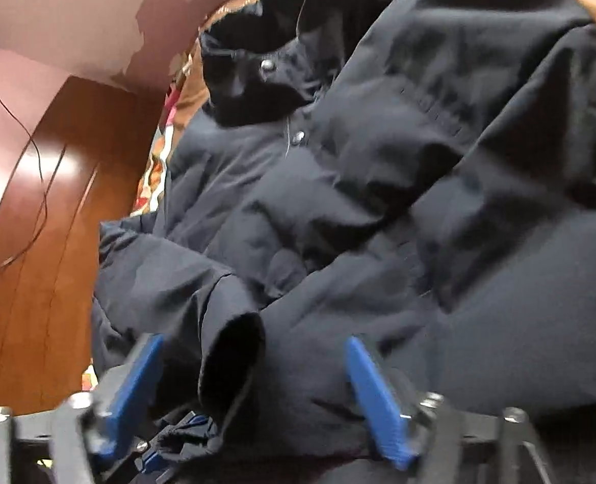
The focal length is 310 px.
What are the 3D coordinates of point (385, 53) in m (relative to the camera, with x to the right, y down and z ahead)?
(0.054, -0.109, 0.153)

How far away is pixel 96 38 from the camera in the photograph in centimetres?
83.4

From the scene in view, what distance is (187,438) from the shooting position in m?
0.149

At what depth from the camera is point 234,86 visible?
311mm

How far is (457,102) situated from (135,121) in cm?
123.9

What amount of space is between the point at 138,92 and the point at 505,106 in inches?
53.96

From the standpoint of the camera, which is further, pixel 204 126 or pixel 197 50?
pixel 197 50

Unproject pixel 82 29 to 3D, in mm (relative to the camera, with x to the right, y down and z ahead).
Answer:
(-780, -839, 776)

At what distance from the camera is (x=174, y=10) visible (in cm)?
80.0

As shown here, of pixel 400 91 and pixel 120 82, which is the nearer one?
pixel 400 91

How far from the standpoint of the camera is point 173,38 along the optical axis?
0.913 metres

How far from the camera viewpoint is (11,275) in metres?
0.652

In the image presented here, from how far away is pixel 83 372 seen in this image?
2.386ft

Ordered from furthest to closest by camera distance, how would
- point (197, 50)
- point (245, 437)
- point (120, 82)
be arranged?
point (120, 82) → point (197, 50) → point (245, 437)

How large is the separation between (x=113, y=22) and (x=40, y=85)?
0.418 meters

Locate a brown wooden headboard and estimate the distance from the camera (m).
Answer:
(32, 224), 0.729 m

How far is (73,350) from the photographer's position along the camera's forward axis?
28.66 inches

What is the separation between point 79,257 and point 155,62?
0.809 metres
